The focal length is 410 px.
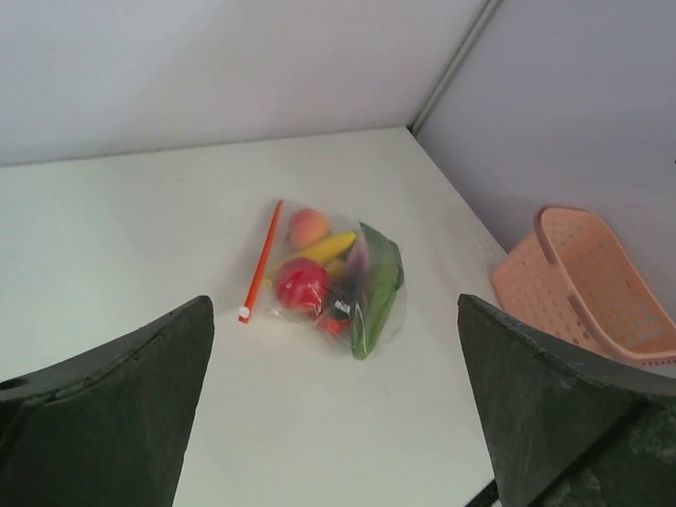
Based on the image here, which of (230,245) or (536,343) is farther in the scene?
(230,245)

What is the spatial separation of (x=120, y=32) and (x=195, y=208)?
0.850 ft

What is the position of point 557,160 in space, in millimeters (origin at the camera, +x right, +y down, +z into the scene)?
(434, -190, 820)

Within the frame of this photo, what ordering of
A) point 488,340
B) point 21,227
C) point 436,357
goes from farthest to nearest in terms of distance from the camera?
1. point 436,357
2. point 21,227
3. point 488,340

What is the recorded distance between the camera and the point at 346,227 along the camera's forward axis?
2.505 feet

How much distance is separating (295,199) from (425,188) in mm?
322

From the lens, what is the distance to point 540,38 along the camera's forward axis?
785 mm

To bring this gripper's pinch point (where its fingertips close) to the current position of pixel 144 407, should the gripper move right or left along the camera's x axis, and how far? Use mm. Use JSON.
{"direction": "left", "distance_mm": 44}

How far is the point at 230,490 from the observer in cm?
46.2

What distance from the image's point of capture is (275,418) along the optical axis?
0.524 metres

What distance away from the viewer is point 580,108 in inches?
30.03

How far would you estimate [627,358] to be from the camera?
57.5cm

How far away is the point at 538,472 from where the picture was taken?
9.1 cm

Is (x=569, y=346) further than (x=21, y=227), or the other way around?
(x=21, y=227)

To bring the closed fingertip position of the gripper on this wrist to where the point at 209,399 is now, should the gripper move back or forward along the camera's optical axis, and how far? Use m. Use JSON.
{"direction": "forward", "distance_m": 0.359}

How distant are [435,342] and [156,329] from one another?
2.058 feet

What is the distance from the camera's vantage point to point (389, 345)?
2.133 ft

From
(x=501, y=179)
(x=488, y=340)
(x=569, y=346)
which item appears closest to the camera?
(x=569, y=346)

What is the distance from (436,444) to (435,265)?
0.327m

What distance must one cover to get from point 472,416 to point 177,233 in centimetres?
53.2

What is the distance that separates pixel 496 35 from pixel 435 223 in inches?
16.23

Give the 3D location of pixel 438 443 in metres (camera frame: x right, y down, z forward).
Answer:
(0.140, 0.271, 0.587)

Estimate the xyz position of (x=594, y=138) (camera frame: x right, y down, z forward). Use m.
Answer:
(0.471, -0.215, 0.758)

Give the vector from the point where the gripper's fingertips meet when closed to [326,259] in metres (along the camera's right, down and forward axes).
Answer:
(-0.019, -0.011, 0.467)

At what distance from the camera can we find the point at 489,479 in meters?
0.584

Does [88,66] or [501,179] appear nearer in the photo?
[88,66]

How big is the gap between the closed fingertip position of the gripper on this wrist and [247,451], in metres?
0.420
